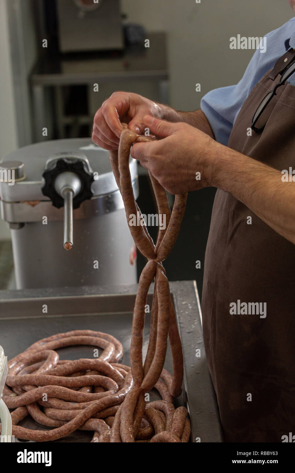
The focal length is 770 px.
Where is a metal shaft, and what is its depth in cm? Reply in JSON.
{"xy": [67, 218], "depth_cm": 156.1}
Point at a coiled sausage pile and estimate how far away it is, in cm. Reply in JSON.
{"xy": [83, 392], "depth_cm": 141.5}
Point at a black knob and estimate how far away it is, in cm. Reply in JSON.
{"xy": [72, 168], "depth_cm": 169.9}
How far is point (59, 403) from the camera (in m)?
1.39
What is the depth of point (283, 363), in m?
1.27
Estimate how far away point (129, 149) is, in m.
1.23
